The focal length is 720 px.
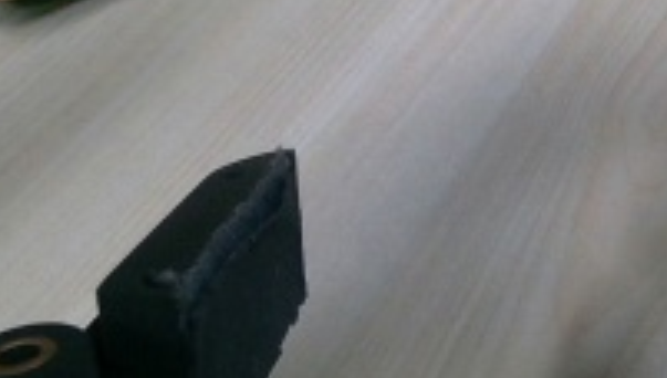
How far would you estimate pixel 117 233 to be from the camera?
164mm

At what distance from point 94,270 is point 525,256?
0.290 ft

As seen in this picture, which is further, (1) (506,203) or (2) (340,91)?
(2) (340,91)

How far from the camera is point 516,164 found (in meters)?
0.156

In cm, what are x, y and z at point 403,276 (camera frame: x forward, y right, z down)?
(14.8, 1.5, 1.8)

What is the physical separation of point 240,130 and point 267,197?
0.082m

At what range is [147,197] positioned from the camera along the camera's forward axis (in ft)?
0.550

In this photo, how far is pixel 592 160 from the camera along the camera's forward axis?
0.504 feet

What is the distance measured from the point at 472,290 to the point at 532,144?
38 millimetres

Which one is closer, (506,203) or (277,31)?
(506,203)

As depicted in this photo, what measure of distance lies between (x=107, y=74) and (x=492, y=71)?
0.093 metres

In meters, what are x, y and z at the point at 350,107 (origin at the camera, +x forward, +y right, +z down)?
(0.171, 0.004, -0.019)

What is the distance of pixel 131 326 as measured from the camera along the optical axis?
0.242 ft

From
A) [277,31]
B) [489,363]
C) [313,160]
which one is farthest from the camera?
[277,31]

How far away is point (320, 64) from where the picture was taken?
17.9cm

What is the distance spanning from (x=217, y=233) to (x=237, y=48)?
0.363 feet

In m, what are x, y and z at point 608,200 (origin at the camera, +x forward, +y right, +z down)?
(0.148, 0.059, 0.003)

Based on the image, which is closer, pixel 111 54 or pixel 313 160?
pixel 313 160

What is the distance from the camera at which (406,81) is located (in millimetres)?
172

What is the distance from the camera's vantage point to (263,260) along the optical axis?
90mm

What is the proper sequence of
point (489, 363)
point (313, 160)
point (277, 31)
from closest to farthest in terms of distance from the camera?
point (489, 363) < point (313, 160) < point (277, 31)

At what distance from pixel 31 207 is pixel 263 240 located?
0.321ft

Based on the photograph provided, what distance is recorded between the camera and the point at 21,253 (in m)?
0.166
